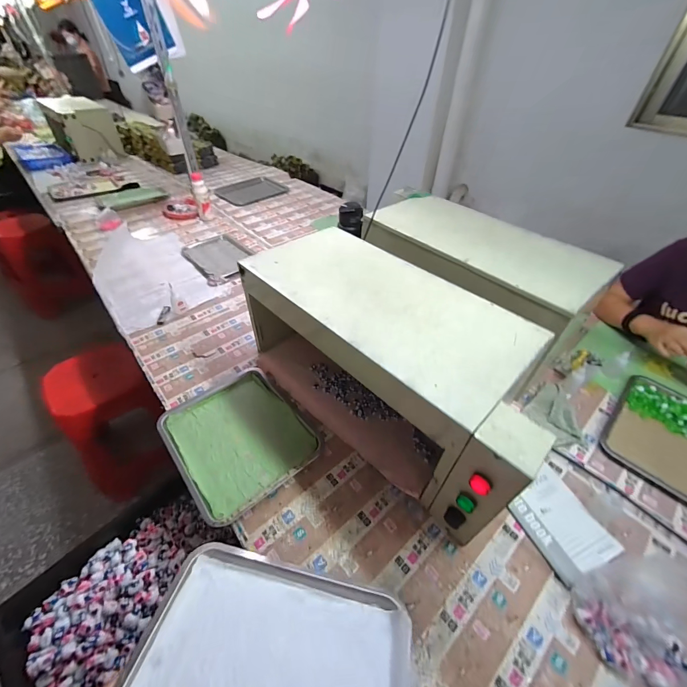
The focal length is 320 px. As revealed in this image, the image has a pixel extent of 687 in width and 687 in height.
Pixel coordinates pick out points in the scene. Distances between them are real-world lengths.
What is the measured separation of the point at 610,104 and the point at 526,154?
37.8 cm

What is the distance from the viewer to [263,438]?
691 mm

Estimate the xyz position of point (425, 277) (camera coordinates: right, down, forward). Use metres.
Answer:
(0.172, -0.139, 0.669)

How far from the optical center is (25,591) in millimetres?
632

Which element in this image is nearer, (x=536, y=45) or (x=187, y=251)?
(x=187, y=251)

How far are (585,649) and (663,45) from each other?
1770mm

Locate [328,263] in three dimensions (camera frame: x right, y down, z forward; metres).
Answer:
(-0.033, -0.178, 0.706)

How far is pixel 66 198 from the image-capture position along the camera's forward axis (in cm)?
153.3

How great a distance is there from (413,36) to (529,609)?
2.604m

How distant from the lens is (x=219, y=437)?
698mm

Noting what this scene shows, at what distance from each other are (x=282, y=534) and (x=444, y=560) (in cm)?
28.1

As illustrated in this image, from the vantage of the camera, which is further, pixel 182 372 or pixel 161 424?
pixel 182 372

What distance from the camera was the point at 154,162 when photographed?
1.899 metres

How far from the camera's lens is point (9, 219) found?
69.85 inches

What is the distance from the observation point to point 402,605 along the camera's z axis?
48.2 cm

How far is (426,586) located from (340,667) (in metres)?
0.167

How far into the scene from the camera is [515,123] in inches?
65.30

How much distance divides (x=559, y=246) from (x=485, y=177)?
133.5cm

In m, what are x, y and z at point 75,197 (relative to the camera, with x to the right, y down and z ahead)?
(-1.295, -0.707, 1.558)

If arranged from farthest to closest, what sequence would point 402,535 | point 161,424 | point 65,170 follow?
point 65,170
point 161,424
point 402,535

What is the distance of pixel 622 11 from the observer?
1185mm

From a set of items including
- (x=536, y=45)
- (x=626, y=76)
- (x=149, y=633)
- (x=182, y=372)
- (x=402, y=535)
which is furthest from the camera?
(x=536, y=45)

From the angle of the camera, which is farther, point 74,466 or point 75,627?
point 74,466
